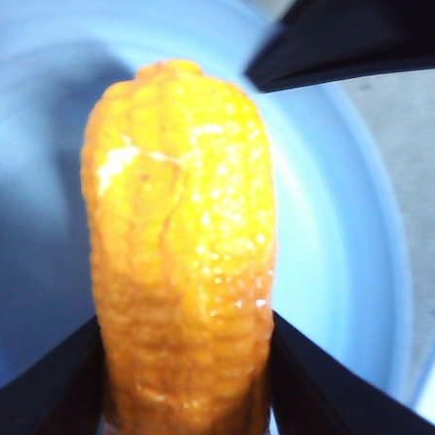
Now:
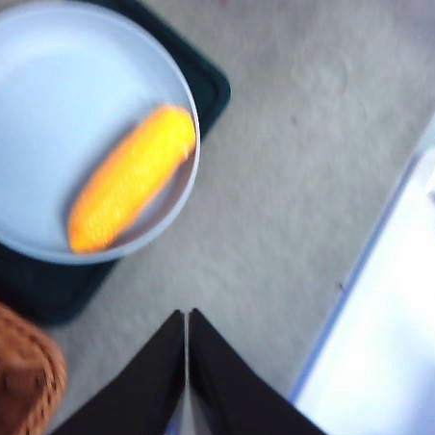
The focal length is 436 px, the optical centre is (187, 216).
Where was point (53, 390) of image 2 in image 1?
out of view
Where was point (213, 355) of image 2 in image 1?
on the gripper
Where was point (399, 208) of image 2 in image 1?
out of view
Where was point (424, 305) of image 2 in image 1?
out of view
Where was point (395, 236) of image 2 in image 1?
out of view
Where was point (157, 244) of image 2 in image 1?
hidden
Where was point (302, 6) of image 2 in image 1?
out of view
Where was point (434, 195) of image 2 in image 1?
out of view
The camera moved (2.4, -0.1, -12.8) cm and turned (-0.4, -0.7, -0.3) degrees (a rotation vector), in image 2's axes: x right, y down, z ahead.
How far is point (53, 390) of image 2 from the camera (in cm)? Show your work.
Same point in image 1: out of view, so can't triangulate
Depth by eye ≈ 28.8 cm
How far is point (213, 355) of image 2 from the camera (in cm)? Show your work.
Same point in image 1: it moves with the camera, so can't triangulate
Depth by eye ≈ 9.2 cm
